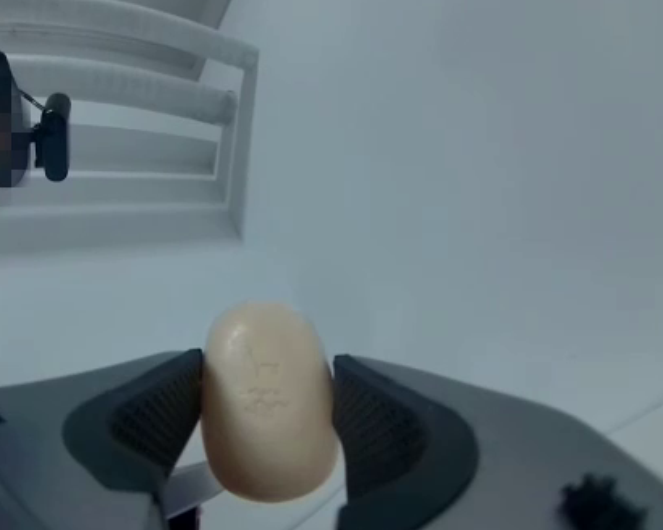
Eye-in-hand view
The range from the camera to the spot at column 249, row 408 is 8 centimeters.
The estimated depth of the spot at column 156, row 16 from the camera is 32 centimeters.
The scene depth at the spot at column 70, row 246 is 39 centimeters.
Between the spot at column 81, row 351 and the spot at column 303, row 28, the one closer to the camera is the spot at column 81, row 351.
The range from the camera to the spot at column 270, row 259 is 67 centimeters.
The estimated depth of the spot at column 246, row 146 from the camera is 67 centimeters.
